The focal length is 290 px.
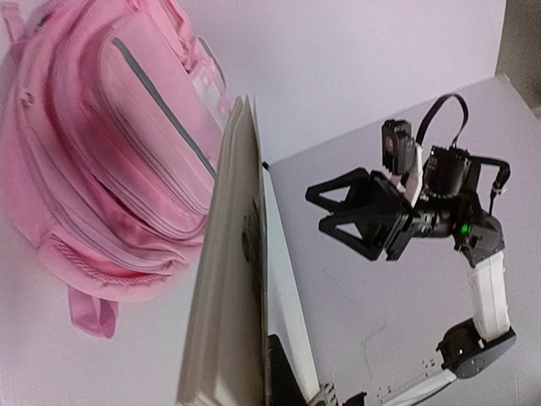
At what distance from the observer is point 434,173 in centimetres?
31.8

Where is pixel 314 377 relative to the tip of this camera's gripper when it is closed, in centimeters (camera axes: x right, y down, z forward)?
(14.0, 43.7, 57.7)

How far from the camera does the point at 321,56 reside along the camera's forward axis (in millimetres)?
620

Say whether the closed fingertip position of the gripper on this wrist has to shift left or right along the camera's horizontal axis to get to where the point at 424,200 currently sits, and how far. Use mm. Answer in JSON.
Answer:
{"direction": "right", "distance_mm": 199}

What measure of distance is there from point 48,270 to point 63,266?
0.135ft

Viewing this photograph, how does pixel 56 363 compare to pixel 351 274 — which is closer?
pixel 56 363

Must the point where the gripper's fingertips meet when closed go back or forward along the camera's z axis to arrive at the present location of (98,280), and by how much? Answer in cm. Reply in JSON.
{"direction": "forward", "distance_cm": 10.6}

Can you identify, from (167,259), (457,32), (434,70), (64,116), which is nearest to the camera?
(64,116)

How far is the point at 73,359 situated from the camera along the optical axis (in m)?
0.188

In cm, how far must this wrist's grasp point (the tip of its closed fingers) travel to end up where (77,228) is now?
16.1

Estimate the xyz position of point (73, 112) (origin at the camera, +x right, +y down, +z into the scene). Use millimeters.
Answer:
(-132, -60, 165)

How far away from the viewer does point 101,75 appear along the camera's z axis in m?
0.172

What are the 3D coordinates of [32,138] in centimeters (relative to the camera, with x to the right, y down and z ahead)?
(-15.5, -4.0, 14.8)

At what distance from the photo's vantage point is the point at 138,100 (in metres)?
0.211

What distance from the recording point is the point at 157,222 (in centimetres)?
25.2

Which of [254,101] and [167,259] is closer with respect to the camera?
[167,259]

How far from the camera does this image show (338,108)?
0.812 meters

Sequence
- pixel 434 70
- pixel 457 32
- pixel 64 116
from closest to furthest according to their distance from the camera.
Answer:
pixel 64 116 → pixel 457 32 → pixel 434 70

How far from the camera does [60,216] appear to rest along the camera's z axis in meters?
0.173

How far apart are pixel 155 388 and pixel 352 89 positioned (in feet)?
2.609

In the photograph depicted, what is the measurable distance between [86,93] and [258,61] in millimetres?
509

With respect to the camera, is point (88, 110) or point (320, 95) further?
point (320, 95)

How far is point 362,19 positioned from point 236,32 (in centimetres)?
28.2

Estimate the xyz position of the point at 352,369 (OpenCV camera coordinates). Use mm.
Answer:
(249, 477, 679)

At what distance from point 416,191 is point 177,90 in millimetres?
275

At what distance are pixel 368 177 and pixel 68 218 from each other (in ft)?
1.004

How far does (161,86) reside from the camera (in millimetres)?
248
